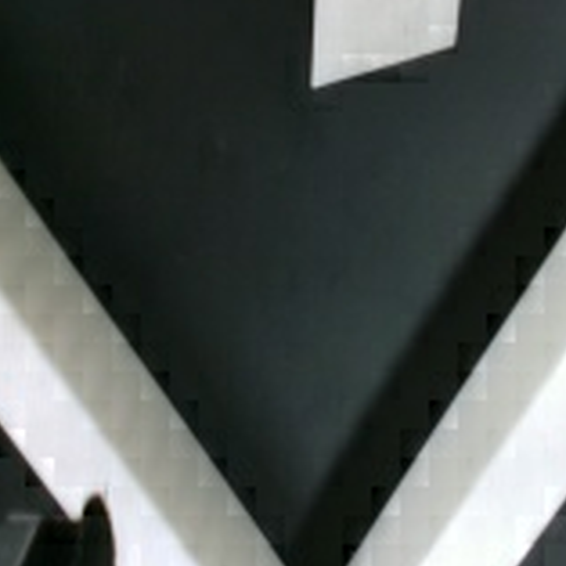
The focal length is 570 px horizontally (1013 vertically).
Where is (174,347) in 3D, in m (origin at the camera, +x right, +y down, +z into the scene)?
(-0.037, 0.012, 0.196)

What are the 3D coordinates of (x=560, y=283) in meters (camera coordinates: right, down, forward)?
(0.083, 0.000, 0.166)

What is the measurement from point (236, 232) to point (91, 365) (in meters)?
0.050

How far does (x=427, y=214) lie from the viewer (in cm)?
17.8

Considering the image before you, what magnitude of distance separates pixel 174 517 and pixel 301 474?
0.149 ft

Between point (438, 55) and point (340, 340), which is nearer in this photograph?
point (438, 55)

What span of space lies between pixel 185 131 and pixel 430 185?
3.07 inches

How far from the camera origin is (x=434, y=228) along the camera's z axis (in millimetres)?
179

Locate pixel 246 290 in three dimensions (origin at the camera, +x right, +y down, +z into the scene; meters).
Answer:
(-0.012, 0.001, 0.190)

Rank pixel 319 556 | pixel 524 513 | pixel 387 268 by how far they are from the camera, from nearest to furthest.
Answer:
pixel 524 513, pixel 387 268, pixel 319 556

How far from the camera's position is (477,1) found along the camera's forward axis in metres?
0.164

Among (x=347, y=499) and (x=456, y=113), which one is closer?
(x=456, y=113)

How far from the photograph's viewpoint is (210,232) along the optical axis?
0.613 ft

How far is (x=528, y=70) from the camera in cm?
16.6

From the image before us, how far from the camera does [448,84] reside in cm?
17.0

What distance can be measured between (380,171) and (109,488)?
98mm

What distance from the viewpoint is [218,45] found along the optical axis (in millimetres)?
175

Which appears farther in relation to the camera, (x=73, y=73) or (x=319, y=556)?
(x=319, y=556)

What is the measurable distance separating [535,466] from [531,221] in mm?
44

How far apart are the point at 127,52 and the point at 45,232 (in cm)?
4.4

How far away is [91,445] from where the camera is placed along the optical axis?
171mm

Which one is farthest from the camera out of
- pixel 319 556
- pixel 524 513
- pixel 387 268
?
pixel 319 556

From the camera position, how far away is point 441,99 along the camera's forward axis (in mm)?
170
